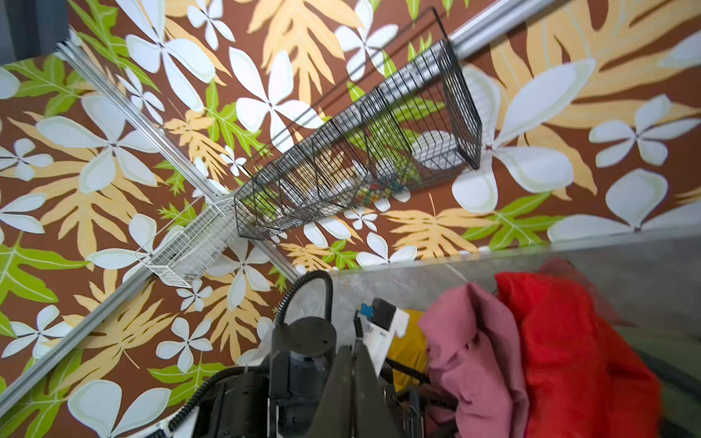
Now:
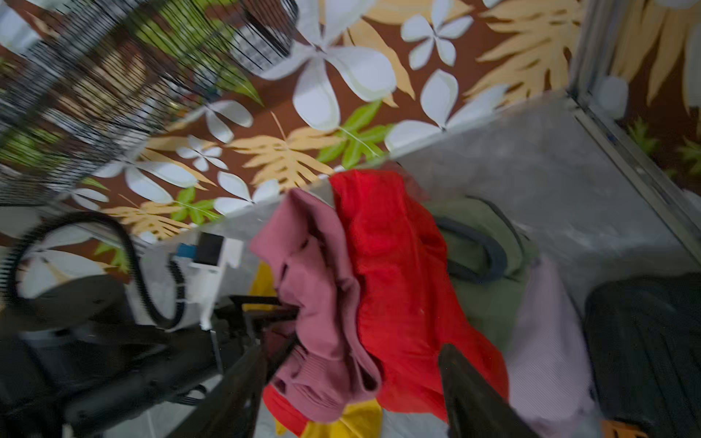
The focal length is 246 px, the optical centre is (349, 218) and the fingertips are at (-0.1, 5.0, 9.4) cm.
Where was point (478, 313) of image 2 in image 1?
out of view
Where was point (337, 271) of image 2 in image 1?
[509, 380]
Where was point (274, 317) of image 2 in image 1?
[433, 400]
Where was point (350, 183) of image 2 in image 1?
[519, 283]
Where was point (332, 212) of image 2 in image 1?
[508, 313]
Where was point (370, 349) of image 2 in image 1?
out of view
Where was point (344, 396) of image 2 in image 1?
out of view
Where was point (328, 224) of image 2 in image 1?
[502, 326]
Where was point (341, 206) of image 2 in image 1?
[509, 305]
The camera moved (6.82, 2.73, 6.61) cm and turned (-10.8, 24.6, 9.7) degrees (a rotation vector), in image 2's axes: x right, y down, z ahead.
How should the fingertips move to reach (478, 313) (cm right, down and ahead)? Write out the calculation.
In image 1: out of view, so can't triangulate
Estimated depth ≈ 20.8 cm
Right of the camera ≈ 10.9 cm
Down from the camera ≈ 7.5 cm
From the fingertips = (right, down, depth) - fingertips = (10.9, 7.5, 20.8) - (-0.1, 5.0, 9.4) = (11.0, 2.5, 11.4) cm
Is that point where the fingertips would close? no
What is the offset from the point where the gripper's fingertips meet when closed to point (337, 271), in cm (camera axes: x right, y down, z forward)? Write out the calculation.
In image 1: (509, 380)
Lens distortion: small
Corrected for the turn = (509, 380) rotated by (10.8, -24.6, -9.7) degrees = (394, 287)
Shift in x = 394 - 337 = 57 px
Pixels from centre = 394 - 349 = 45 px
Depth = (focal length × move right - pixels from centre × move ahead) / shift = (246 × 6.82 - 45 × 6.61) / 57 = (1677.72 - 297.45) / 57 = 1380.27 / 57 = 24.2 cm
Right of the camera ≈ -1.2 cm
Down from the camera ≈ 4.9 cm
From the fingertips = (right, down, depth) - fingertips = (-1.2, 4.9, 24.2) - (-0.1, 5.0, 9.4) = (-1.1, -0.1, 14.8) cm
Is that point where the fingertips would close? no
